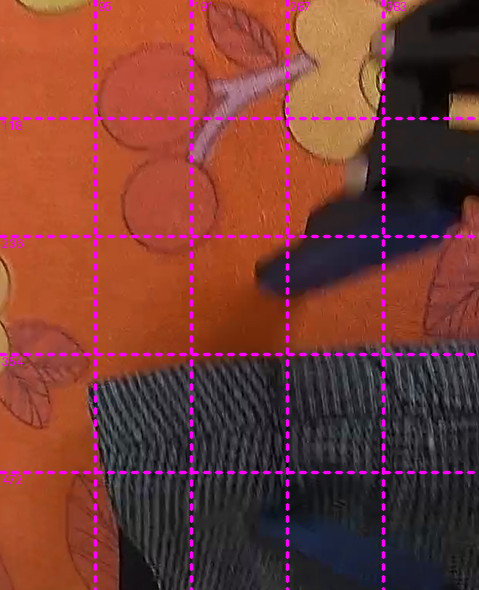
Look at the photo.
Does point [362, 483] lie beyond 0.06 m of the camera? Yes
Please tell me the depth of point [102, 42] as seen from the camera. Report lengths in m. 0.132 m
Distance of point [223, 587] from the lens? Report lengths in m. 0.129 m
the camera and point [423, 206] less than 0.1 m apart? Yes
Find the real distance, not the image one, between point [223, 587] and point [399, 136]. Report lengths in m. 0.133 m
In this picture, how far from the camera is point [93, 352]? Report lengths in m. 0.145 m
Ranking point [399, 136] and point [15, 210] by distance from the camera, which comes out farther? Point [15, 210]
